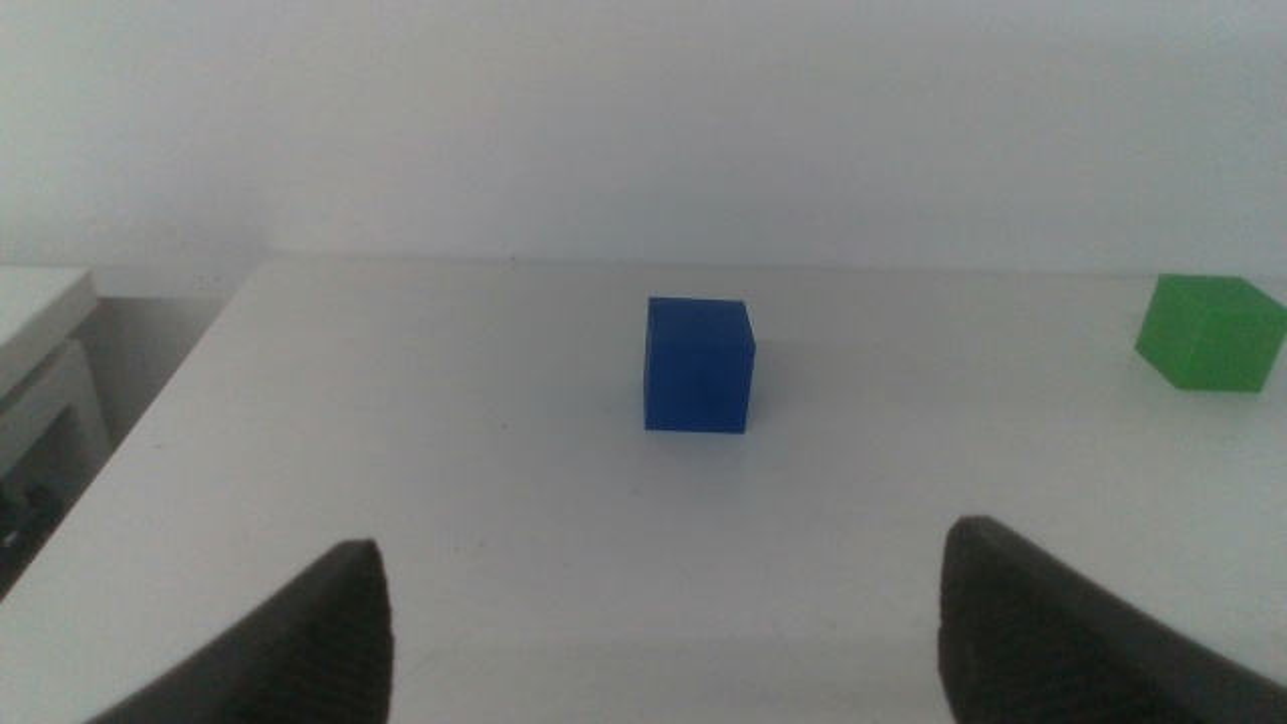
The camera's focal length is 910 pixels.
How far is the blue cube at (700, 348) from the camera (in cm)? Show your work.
True size ≈ 6.9 cm
Endpoints: (697, 430), (702, 300)
Apparent size = sqrt((702 - 697)^2 + (430 - 300)^2) = 130 px
Distance from the camera = focal length * true size / apparent size = 910 * 6.9 / 130 = 48.3 cm
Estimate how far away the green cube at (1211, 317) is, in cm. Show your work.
True size ≈ 6.9 cm
Endpoints: (1209, 391), (1213, 277)
Apparent size = sqrt((1213 - 1209)^2 + (391 - 277)^2) = 114 px
Distance from the camera = focal length * true size / apparent size = 910 * 6.9 / 114 = 55.1 cm
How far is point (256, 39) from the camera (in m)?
0.572
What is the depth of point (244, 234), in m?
0.636
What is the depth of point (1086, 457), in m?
0.457
